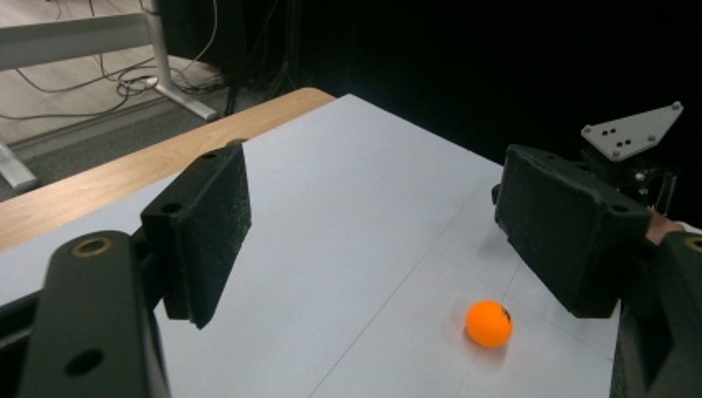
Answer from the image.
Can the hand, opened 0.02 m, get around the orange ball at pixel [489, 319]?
Nope.
